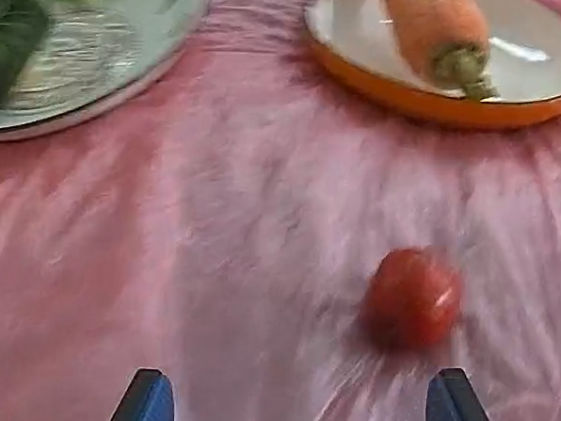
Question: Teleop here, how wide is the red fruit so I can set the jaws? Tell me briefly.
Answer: 3.2 cm, roughly.

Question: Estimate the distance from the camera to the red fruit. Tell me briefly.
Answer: Close to 18.0 cm.

